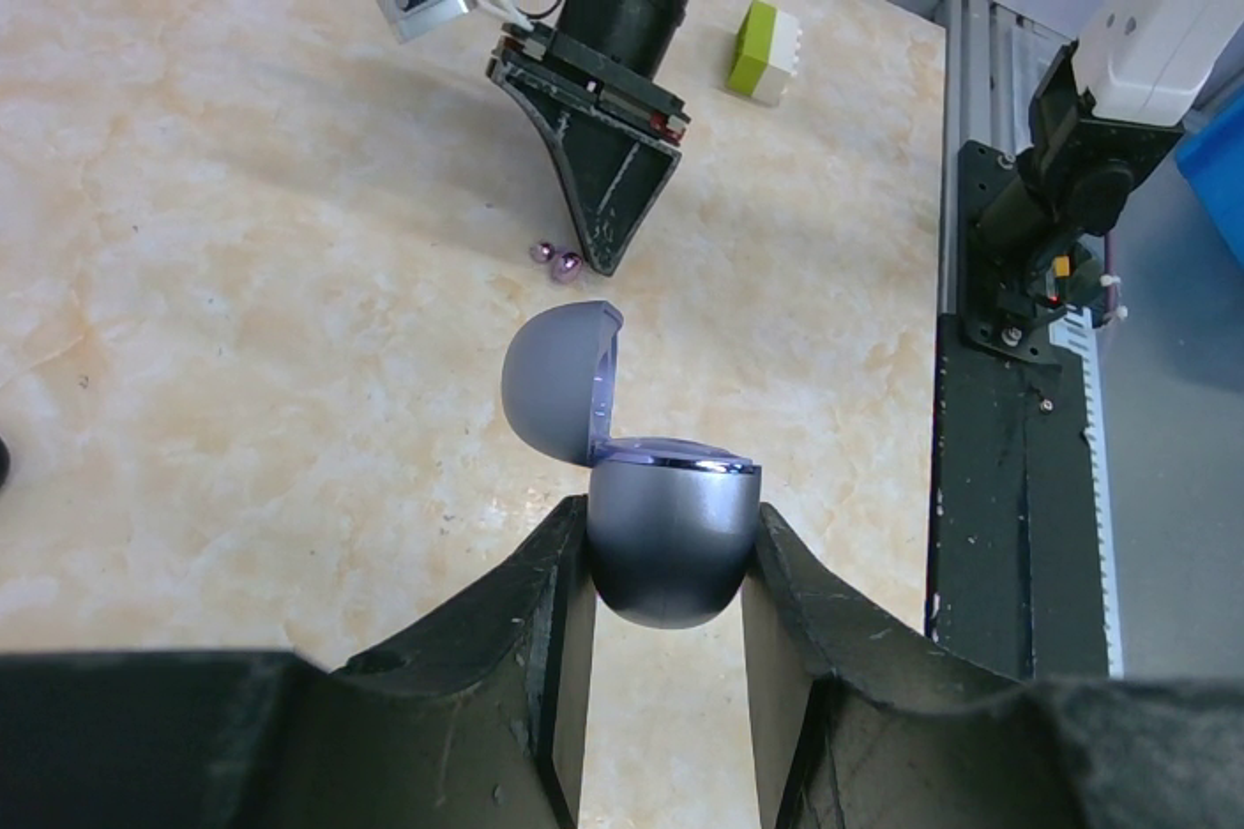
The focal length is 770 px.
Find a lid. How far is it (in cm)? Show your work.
Position in the image: (562, 349)
Edge pixels: (549, 454), (567, 305)
Apparent size = sqrt((567 - 549)**2 + (454 - 305)**2) = 150 px
Actual size ~ 2.4 cm
Distance = focal length * actual size / apparent size = 770 * 2.4 / 150 = 12.3 cm
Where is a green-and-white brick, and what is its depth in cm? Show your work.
Position in the image: (766, 66)
Edge pixels: (737, 43), (795, 62)
Apparent size = sqrt((795 - 737)**2 + (62 - 43)**2) = 61 px
Actual size ~ 4.4 cm
Distance = focal length * actual size / apparent size = 770 * 4.4 / 61 = 55.5 cm
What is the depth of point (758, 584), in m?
0.10
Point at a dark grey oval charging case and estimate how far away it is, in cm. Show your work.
Position in the image: (672, 499)
Edge pixels: (561, 306), (720, 608)
Apparent size = sqrt((720 - 561)**2 + (608 - 306)**2) = 341 px
Actual size ~ 5.3 cm
Distance = focal length * actual size / apparent size = 770 * 5.3 / 341 = 12.0 cm
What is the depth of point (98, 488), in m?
0.33
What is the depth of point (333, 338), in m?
0.39
